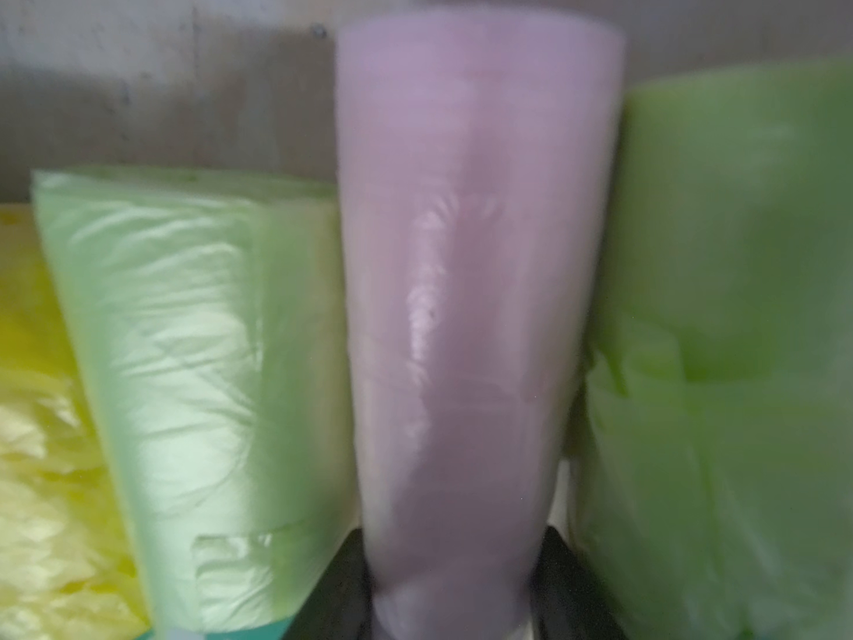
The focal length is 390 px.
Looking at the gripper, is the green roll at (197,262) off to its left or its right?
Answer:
left
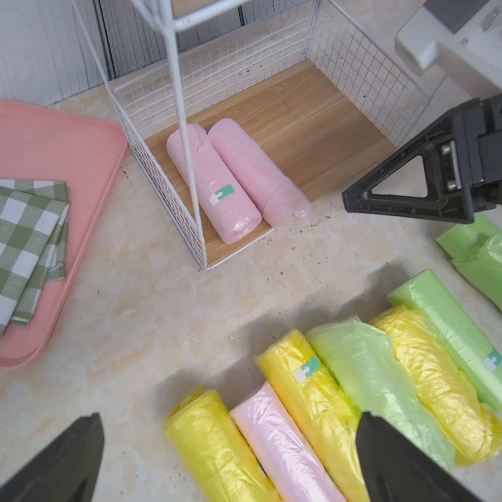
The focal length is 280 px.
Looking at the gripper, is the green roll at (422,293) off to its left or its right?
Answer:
right
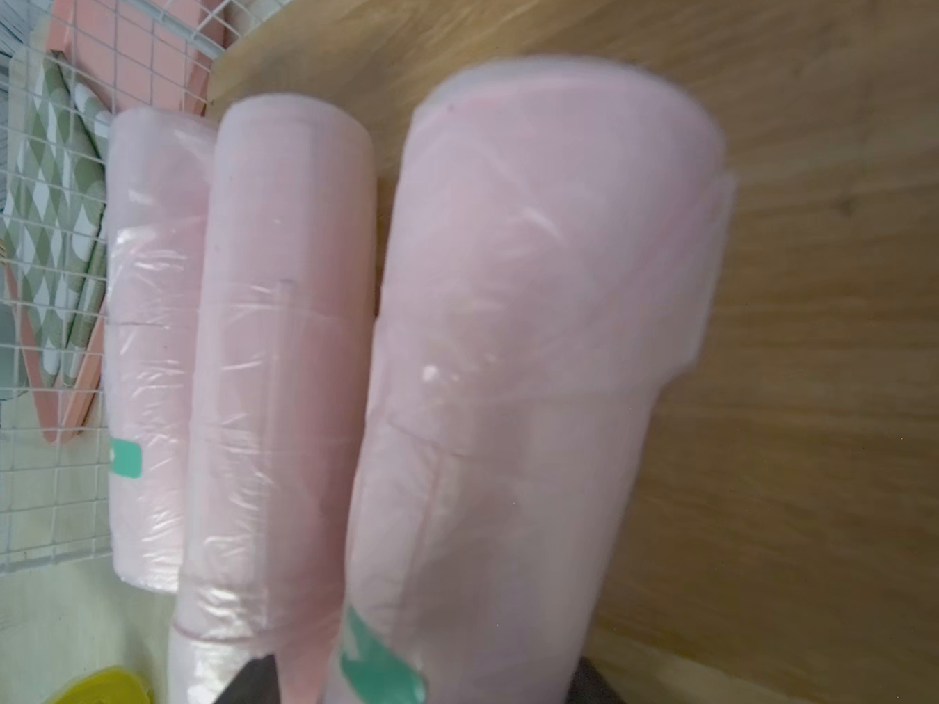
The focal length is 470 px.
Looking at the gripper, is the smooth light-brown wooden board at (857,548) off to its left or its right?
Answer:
right
